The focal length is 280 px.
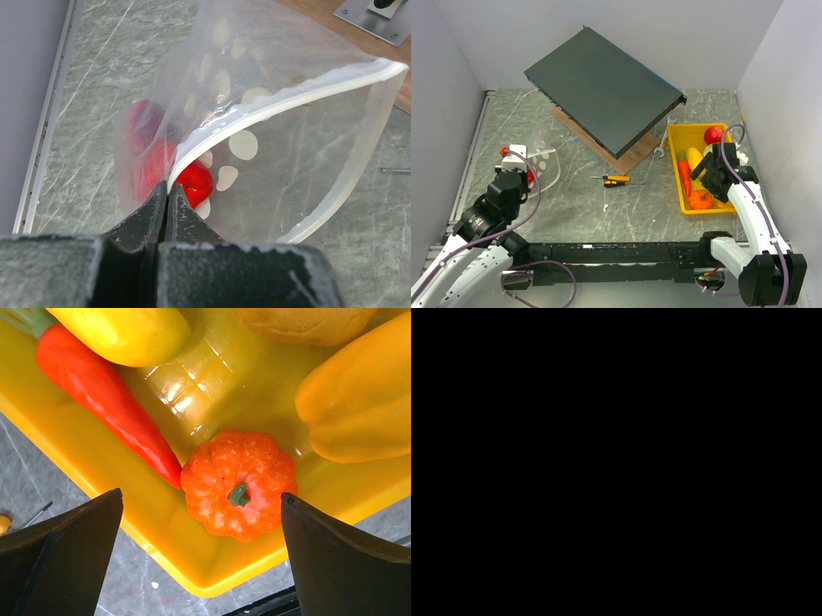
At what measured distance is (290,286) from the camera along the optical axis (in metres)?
0.03

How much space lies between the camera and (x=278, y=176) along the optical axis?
37.5 cm

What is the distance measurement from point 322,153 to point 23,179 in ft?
1.49

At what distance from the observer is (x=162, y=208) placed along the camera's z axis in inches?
4.09

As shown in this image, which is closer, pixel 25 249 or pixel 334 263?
pixel 25 249

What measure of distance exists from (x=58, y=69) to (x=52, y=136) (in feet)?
0.50

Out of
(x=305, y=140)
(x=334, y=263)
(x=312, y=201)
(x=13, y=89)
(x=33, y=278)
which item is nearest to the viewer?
(x=33, y=278)

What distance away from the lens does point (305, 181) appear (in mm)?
368

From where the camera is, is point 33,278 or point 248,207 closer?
point 33,278

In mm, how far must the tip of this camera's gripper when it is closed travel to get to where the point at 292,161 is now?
268

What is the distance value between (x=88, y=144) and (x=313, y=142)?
323 millimetres

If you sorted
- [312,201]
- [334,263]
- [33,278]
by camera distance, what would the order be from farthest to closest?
[312,201] → [334,263] → [33,278]

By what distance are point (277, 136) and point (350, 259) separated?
0.17 m

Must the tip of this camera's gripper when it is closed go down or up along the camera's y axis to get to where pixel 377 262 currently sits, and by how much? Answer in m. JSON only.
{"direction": "down", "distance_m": 0.099}

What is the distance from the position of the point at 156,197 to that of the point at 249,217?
0.26 m

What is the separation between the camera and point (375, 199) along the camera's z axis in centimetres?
33.5

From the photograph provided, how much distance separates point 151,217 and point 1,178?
16.34 inches

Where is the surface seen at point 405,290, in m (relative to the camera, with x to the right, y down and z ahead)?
(0.205, 0.141, 0.300)

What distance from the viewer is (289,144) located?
390mm

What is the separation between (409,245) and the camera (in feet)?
1.03

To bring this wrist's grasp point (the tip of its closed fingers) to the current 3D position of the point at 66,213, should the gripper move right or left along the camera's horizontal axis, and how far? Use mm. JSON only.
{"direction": "left", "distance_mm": 176}

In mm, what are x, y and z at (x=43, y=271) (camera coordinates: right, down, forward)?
(-18, 13, 30)

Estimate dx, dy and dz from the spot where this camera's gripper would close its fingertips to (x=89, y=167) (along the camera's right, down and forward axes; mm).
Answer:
(-151, 1, 244)

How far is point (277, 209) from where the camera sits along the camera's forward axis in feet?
1.16

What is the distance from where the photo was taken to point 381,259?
0.31 m

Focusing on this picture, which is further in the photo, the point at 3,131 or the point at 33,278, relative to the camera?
the point at 3,131

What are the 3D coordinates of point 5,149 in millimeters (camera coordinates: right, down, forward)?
(-307, -8, 400)
